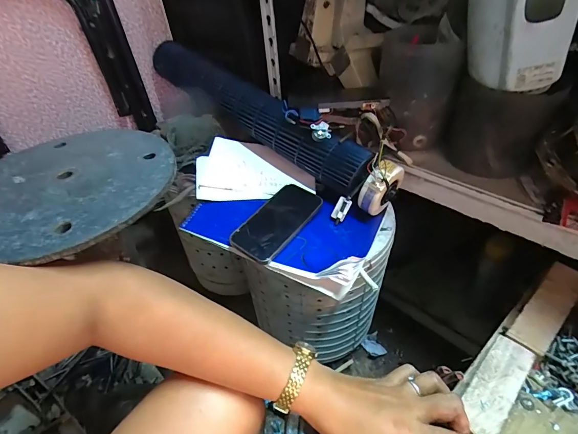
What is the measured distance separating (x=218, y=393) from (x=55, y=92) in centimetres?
71.5

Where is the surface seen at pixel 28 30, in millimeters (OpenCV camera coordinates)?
(-482, -344, 603)

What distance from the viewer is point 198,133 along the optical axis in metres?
0.696

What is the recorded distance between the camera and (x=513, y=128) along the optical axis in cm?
46.6

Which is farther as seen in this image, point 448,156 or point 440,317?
point 440,317

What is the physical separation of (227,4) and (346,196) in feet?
1.375

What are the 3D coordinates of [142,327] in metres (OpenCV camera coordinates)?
(-0.124, 0.093, 0.276)

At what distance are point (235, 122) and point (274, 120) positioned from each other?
122 millimetres

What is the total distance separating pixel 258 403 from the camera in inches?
12.63

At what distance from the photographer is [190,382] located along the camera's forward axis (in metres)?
0.307

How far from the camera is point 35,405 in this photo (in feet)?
2.191

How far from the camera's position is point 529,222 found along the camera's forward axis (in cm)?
46.8

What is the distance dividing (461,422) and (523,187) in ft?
1.236

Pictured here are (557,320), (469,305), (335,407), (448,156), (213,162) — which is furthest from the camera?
(469,305)

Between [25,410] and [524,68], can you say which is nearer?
[524,68]

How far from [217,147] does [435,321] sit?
61.7 cm

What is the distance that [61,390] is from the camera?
2.276 ft

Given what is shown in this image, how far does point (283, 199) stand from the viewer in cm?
57.8

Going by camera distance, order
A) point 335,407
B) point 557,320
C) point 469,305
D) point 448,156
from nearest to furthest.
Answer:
point 335,407 → point 557,320 → point 448,156 → point 469,305

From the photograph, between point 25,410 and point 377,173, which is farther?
point 25,410

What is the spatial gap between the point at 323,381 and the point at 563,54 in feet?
1.563

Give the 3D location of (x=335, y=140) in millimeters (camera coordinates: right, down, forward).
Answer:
(79, -130, 557)

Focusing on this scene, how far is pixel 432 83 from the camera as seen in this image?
1.786ft
